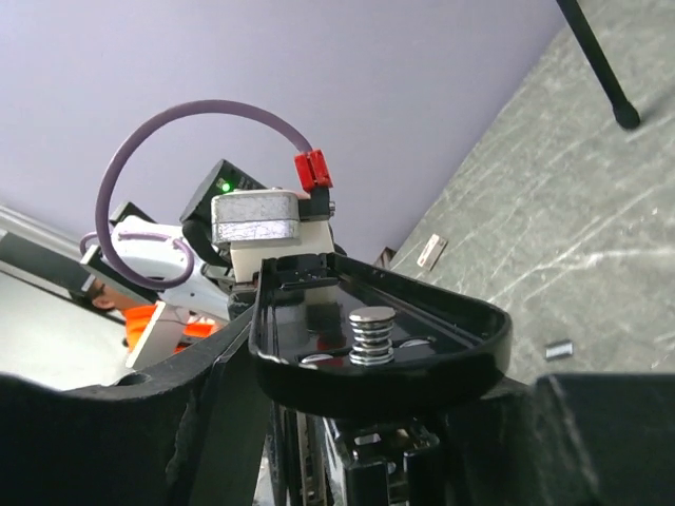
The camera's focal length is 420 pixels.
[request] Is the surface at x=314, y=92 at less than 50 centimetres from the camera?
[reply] no
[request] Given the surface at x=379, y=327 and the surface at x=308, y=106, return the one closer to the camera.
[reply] the surface at x=379, y=327
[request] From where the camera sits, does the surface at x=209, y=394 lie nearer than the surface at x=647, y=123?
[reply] yes
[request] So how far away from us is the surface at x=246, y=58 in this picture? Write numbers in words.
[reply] sixty-eight centimetres
